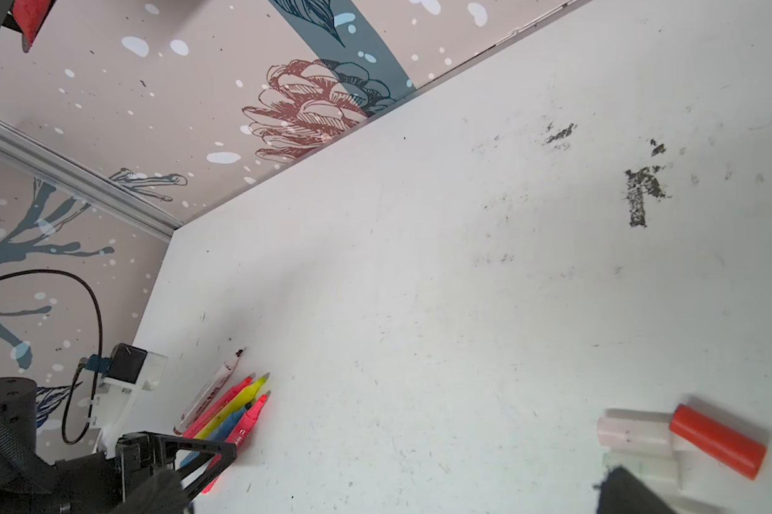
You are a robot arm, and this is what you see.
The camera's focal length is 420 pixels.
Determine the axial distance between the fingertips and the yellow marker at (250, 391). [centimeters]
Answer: 29
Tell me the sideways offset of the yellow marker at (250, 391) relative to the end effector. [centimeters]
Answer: left: 15
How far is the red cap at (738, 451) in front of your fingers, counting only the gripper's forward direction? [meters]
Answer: 0.08
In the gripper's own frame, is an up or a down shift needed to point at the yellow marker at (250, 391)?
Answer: down
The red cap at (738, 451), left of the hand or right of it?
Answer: right
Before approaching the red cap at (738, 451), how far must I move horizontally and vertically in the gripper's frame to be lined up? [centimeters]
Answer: right: 17, then down: 9
